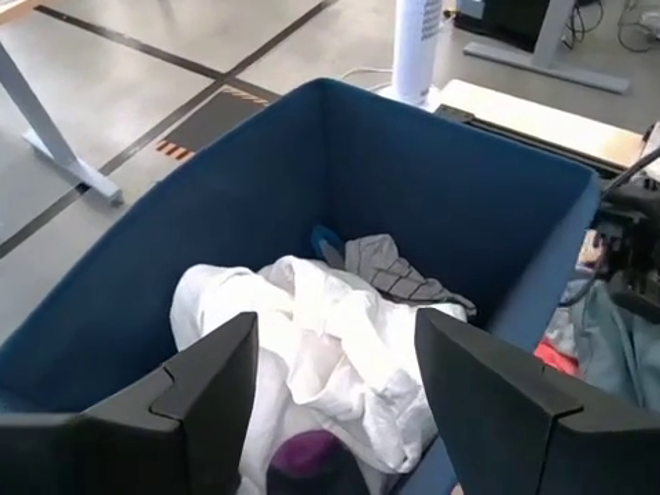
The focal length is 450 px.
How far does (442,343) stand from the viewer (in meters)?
0.092

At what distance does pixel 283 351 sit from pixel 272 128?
210mm

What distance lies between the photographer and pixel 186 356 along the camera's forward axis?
0.077 meters

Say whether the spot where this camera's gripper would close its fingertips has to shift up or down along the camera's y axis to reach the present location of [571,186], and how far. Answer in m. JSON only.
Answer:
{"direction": "up", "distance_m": 0.066}

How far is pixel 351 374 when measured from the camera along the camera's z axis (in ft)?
1.102

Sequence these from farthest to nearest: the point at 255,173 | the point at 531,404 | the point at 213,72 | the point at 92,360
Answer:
the point at 213,72
the point at 255,173
the point at 92,360
the point at 531,404

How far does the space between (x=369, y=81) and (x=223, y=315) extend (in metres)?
2.055

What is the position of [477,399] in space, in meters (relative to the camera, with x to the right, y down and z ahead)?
(0.025, 0.026, 0.078)

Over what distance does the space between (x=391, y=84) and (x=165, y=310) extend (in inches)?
79.67

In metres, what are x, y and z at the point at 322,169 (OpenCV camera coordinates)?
(-0.009, -0.086, 0.493)

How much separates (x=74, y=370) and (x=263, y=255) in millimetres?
218

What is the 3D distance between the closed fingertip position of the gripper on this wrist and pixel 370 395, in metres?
0.241

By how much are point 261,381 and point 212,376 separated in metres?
0.291

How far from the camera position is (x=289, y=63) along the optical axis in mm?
2333

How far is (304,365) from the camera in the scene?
34.3cm

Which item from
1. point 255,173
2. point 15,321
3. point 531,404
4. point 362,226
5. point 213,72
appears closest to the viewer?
point 531,404

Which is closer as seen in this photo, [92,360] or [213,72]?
[92,360]

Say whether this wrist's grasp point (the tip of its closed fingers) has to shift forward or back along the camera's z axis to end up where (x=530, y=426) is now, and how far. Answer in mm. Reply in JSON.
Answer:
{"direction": "back", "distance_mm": 46}

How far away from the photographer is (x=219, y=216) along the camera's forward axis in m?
0.415

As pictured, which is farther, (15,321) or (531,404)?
(15,321)

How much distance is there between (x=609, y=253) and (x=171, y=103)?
2134 mm

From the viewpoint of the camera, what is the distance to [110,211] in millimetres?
1771

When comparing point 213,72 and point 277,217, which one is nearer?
point 277,217

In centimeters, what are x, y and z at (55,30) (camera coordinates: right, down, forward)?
(-176.6, -139.7, 272.5)

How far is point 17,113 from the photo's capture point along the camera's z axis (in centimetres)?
223.2

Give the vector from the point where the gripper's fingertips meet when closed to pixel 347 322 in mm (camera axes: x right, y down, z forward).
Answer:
(12, 40, 248)

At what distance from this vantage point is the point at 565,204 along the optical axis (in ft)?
1.169
